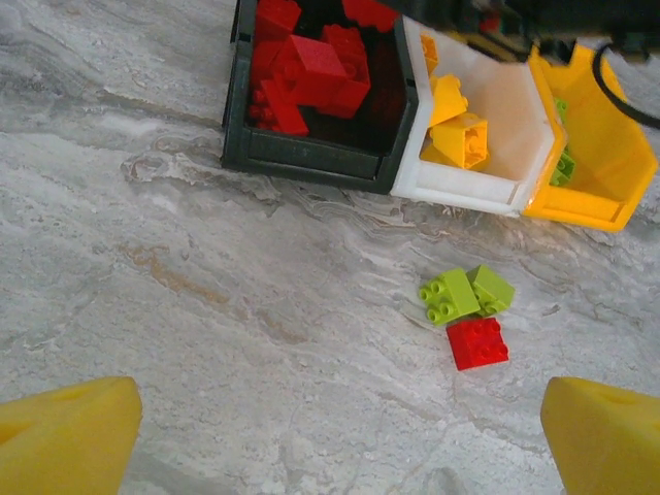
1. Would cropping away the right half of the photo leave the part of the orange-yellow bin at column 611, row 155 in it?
no
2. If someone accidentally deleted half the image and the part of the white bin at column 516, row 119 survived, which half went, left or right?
left
